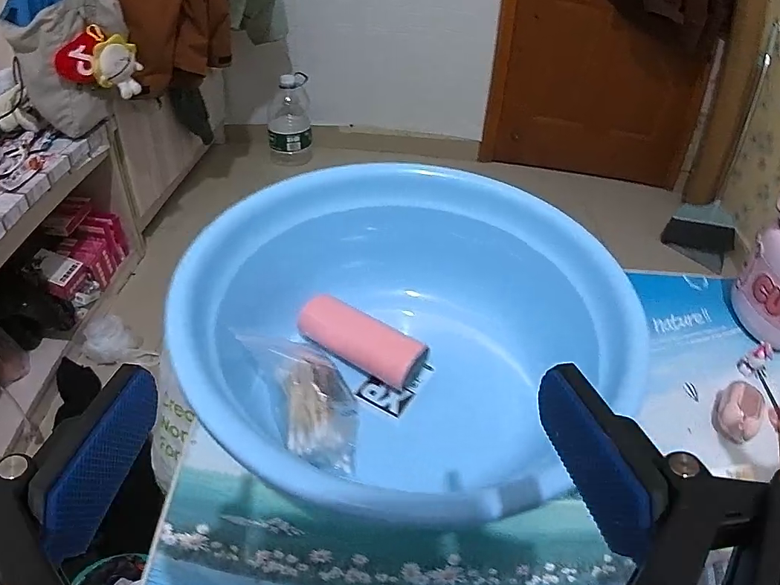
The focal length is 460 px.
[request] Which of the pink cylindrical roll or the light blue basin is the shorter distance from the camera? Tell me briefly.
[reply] The pink cylindrical roll is the nearer one.
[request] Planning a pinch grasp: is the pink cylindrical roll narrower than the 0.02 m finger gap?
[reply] nope
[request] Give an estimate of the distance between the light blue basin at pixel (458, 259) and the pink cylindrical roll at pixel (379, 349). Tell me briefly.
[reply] The distance is about 0.096 m.
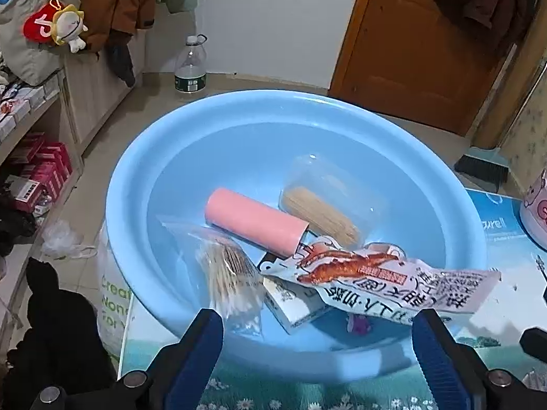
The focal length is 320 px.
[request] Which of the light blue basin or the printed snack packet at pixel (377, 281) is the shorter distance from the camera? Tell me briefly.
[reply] The printed snack packet is the nearer one.
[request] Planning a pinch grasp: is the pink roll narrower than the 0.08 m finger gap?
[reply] yep
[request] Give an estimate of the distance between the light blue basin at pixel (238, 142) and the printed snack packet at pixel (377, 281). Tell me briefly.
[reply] The distance is about 0.172 m.
